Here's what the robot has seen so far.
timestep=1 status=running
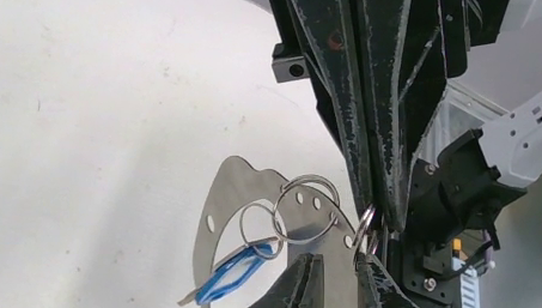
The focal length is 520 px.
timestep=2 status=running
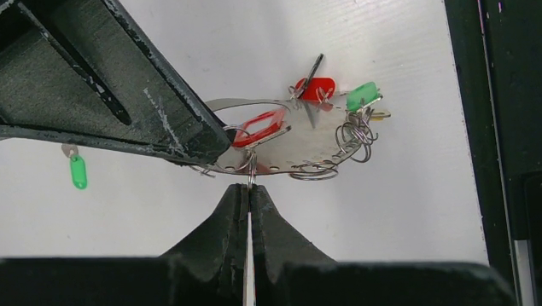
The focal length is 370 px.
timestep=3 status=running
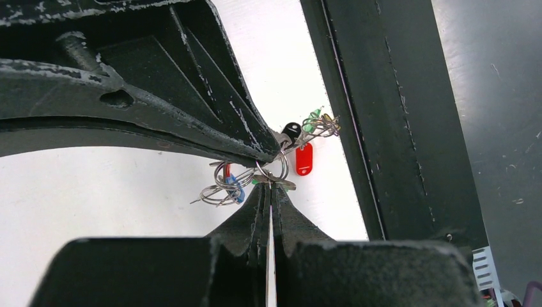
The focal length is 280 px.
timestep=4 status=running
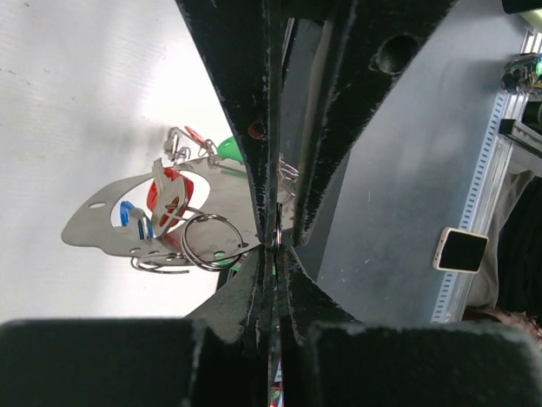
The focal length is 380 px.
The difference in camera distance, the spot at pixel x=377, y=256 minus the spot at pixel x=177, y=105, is 22.4 cm.
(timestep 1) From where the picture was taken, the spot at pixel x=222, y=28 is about 65.9 cm away.
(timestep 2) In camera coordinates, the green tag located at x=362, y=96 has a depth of 34.4 cm.
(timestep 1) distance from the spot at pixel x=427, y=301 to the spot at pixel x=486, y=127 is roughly 19.9 cm
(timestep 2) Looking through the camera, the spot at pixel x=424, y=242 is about 37.8 cm away.
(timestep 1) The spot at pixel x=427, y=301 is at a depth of 54.6 cm.
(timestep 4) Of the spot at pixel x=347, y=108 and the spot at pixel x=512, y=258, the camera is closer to the spot at pixel x=347, y=108.
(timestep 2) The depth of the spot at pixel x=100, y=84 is 12.5 cm.
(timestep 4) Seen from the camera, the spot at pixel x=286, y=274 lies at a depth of 10.7 cm.
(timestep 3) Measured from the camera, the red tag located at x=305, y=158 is 35.9 cm away.
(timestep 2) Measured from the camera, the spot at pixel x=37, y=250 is 56.1 cm away.
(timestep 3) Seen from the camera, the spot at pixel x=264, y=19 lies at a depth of 35.5 cm.
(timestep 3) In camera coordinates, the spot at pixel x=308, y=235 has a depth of 8.0 cm.
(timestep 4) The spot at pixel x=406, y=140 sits 57.1 cm from the camera.
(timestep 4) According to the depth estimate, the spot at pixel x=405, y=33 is 7.3 cm from the camera.
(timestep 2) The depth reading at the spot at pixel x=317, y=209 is 40.0 cm.
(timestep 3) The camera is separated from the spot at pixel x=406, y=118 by 35.9 cm.
